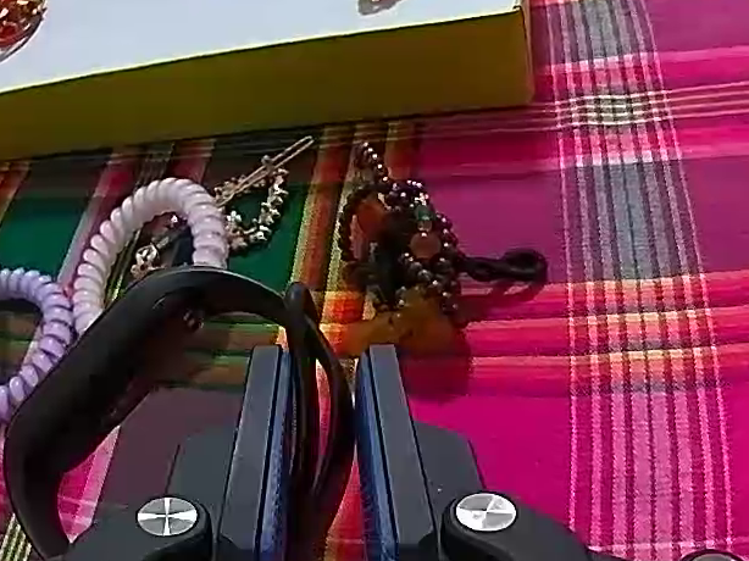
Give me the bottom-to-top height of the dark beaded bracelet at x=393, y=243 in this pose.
2.6 centimetres.
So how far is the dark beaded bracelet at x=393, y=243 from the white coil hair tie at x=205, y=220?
5.3 centimetres.
